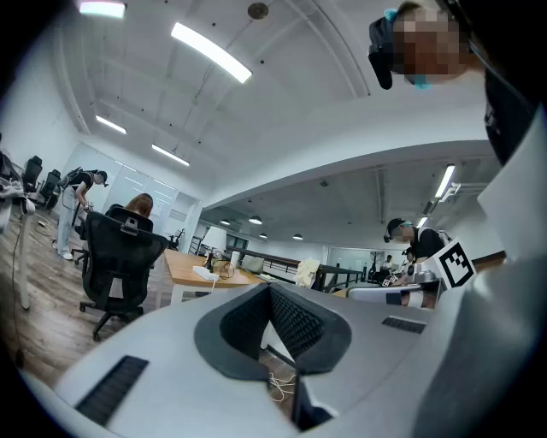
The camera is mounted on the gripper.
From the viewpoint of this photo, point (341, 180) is 3.11 metres away.
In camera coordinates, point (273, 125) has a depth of 2.58 metres.
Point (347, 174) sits 2.86 metres from the camera.
